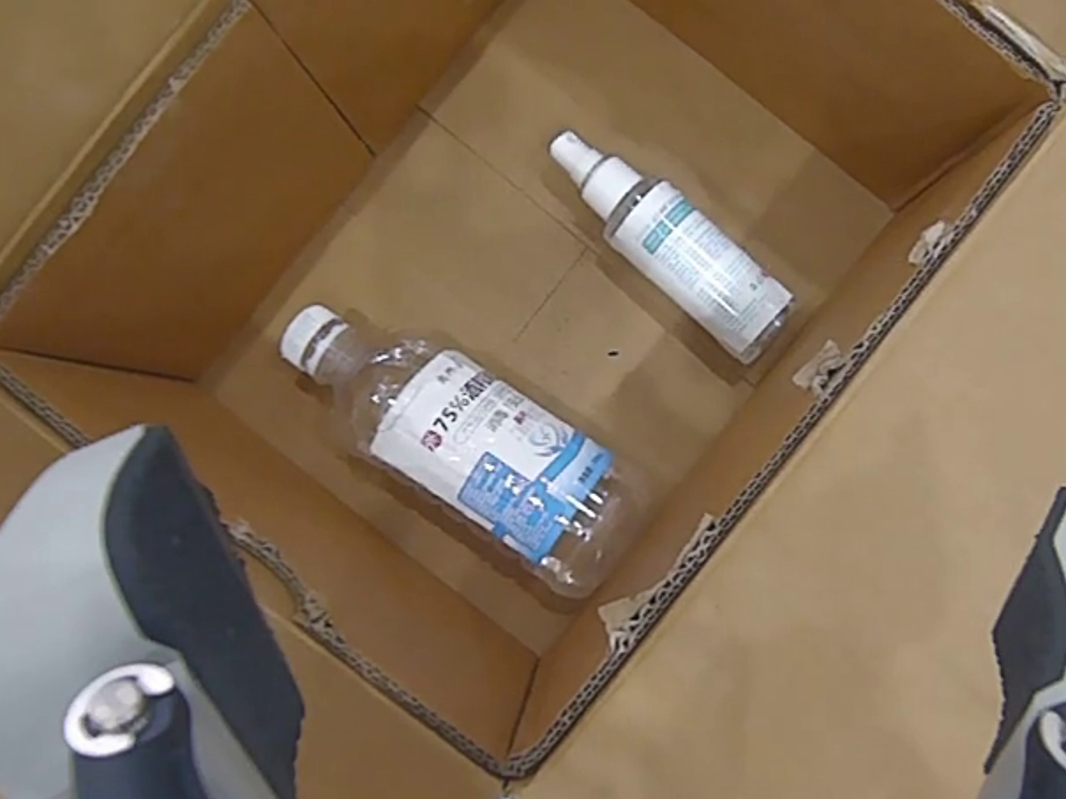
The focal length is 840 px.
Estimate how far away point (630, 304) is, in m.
0.43
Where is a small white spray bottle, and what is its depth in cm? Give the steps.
Position in the image: (669, 238)
Edges: (554, 138), (775, 336)
Size in pixels = √((775 - 554)² + (336 - 138)²) = 297 px
Actual size ≈ 14.1 cm
Depth = focal length × actual size / size in pixels = 840 × 14.1 / 297 = 39.9 cm
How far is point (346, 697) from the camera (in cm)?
25.2
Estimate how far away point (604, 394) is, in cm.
42.7
